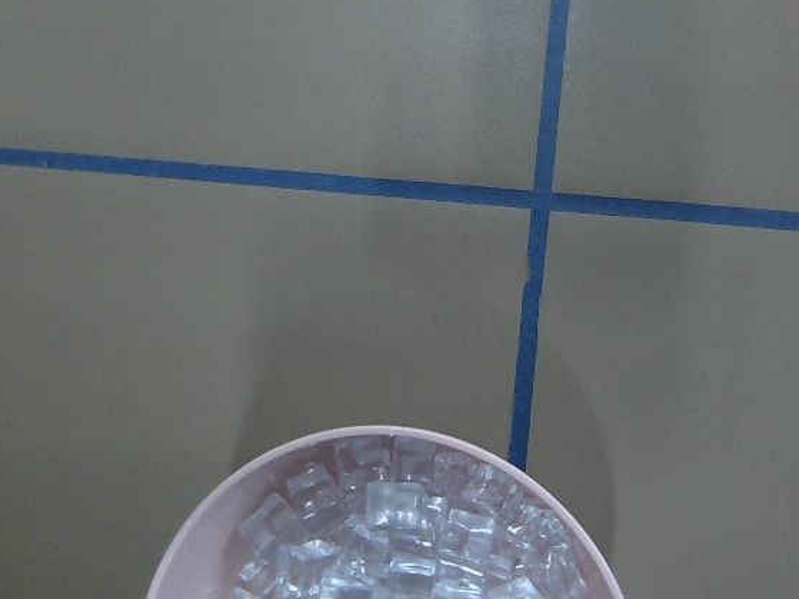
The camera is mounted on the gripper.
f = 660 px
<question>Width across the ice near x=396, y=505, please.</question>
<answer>About 25 mm across.</answer>
